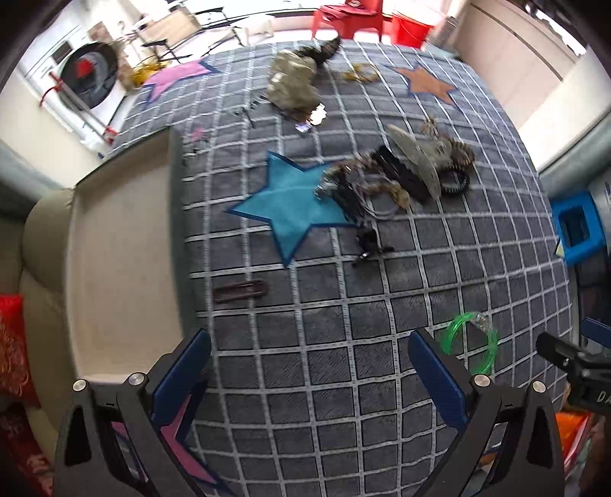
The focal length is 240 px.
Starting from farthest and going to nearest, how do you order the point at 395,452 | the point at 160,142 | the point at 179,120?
the point at 179,120 → the point at 160,142 → the point at 395,452

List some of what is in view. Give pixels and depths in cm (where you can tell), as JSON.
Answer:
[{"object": "beige tray", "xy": [122, 249], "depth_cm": 22.5}, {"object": "brown hair clip", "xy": [241, 291], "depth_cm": 21.7}, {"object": "sofa", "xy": [34, 245]}]

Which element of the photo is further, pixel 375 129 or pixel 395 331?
pixel 375 129

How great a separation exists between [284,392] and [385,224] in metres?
0.193

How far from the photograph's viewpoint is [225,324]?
0.210m

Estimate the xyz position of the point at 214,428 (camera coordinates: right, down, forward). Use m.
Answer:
(-0.098, 0.174, 0.186)

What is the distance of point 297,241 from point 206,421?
212 mm

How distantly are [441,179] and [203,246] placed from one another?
11.20 inches

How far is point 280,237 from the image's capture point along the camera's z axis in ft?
0.747

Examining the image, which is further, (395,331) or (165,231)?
(165,231)

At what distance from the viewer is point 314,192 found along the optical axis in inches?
9.31

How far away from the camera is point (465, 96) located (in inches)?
11.31

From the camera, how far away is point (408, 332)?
20.6cm

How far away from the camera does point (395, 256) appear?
0.728 feet

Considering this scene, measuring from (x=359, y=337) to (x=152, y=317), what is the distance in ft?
0.704

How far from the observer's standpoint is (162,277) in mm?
217

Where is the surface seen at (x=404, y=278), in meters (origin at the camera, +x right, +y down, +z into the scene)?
(0.094, 0.017, 0.217)

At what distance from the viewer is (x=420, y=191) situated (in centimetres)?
23.4
